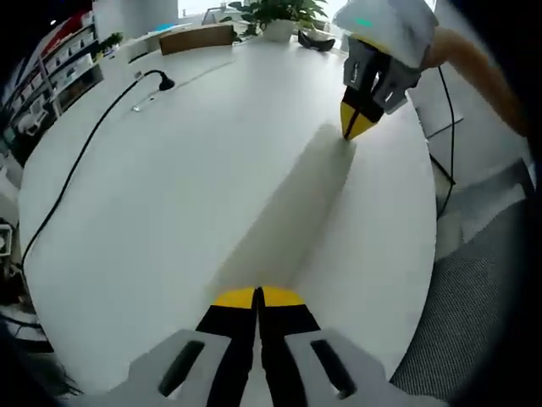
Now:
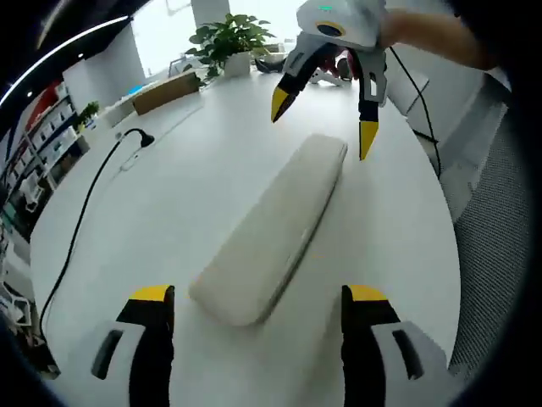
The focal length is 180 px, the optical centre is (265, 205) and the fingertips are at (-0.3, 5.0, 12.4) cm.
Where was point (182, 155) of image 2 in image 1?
[201, 110]
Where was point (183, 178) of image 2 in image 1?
[198, 137]
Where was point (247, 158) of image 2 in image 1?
[269, 132]
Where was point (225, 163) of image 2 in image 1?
[245, 132]
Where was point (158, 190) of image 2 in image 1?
[169, 143]
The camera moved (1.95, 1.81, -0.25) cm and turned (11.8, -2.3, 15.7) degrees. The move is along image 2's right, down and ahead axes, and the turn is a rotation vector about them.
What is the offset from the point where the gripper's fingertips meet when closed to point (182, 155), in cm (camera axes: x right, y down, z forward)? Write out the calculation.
Same point in image 1: (201, 110)
Lens distortion: too large to triangulate
Depth by eye ~ 28.1 cm
Right of the camera ~ -14.4 cm
Down from the camera ~ -8.7 cm
Offset = (right, down, depth) - fingertips = (-14.4, -8.7, 28.1) - (-0.3, 5.0, 12.4) = (-14.1, -13.7, 15.7) cm
Between the fingers? no
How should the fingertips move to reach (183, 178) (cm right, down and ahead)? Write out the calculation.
Same point in image 1: (198, 137)
Lens distortion: too large to triangulate
Depth by eye ~ 24.1 cm
Right of the camera ~ -11.9 cm
Down from the camera ~ -3.9 cm
Offset = (right, down, depth) - fingertips = (-11.9, -3.9, 24.1) - (-0.3, 5.0, 12.4) = (-11.6, -8.9, 11.7) cm
Between the fingers? no
